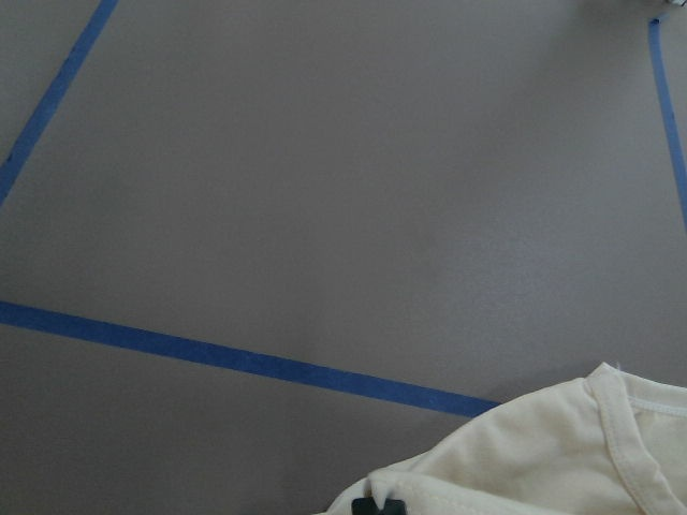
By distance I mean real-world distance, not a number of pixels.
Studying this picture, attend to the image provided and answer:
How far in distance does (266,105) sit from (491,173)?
144 millimetres

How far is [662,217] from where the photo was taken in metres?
0.320

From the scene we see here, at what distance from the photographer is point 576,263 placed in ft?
0.959

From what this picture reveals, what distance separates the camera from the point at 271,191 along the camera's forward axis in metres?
0.277

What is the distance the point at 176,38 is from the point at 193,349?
8.03 inches

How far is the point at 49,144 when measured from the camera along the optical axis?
26.6 centimetres

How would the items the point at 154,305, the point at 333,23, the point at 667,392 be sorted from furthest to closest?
the point at 333,23
the point at 667,392
the point at 154,305

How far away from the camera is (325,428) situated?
226mm

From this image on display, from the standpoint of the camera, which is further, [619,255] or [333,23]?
[333,23]

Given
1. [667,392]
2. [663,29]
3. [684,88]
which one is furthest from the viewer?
[663,29]

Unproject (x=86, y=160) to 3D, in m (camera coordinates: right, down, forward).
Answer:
(-0.137, -0.053, 0.266)

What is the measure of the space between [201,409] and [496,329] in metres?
0.153

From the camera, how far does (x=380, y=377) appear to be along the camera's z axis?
0.241 metres

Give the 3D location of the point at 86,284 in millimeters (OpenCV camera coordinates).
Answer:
(-122, 12, 236)

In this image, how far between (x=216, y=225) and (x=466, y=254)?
0.138 metres

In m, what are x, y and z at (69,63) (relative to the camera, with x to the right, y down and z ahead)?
(-0.162, -0.116, 0.292)

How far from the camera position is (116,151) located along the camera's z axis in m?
0.272

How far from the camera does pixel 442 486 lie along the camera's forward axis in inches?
7.87

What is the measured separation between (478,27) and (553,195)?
15.0cm

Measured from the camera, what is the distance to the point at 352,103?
0.317 meters

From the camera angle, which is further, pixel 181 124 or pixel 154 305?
pixel 181 124

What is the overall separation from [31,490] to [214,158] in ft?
0.585

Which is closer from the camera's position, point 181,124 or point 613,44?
point 181,124
